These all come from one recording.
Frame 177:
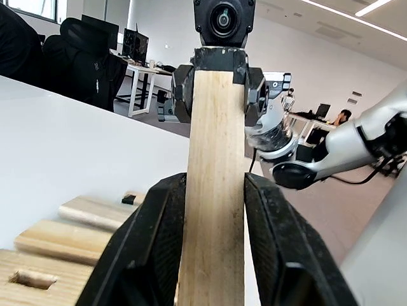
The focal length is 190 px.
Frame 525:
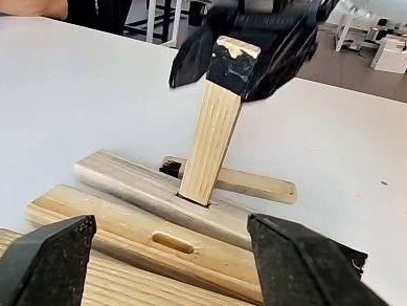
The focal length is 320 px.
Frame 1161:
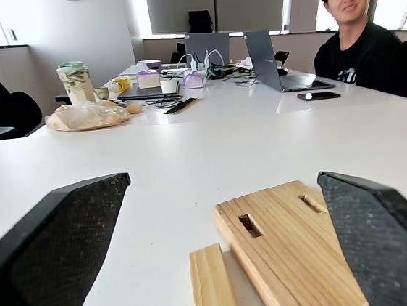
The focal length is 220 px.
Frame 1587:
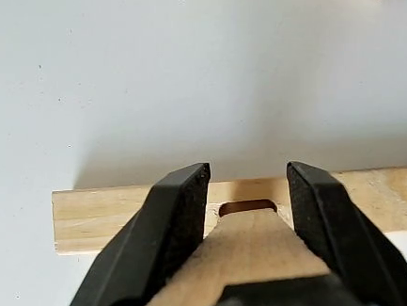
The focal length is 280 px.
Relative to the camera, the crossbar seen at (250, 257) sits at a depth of 6.4 cm.
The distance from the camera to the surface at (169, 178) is 8.5 cm.
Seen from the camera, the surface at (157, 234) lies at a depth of 6.5 cm.
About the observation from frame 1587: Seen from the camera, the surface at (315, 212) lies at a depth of 6.7 cm.
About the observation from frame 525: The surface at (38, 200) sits 21.6 cm from the camera.
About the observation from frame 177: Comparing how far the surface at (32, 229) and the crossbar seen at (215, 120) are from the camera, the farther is the surface at (32, 229).
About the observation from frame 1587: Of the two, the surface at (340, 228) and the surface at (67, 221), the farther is the surface at (67, 221).
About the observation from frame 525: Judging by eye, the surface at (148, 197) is 25.5 cm from the camera.
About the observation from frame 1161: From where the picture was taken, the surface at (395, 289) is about 5.0 cm away.
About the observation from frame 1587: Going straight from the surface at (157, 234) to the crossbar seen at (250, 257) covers 2.1 cm.
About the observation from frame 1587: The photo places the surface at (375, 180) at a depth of 13.4 cm.
